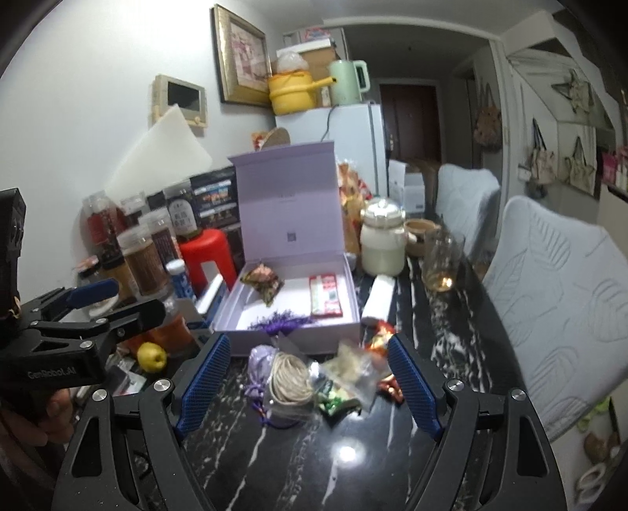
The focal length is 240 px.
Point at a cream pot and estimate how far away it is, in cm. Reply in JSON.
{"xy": [384, 236], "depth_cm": 45.4}
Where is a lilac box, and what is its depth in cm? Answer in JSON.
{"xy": [289, 199], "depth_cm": 50.5}
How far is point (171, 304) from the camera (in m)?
0.344
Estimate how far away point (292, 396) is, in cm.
25.1
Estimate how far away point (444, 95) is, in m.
2.505
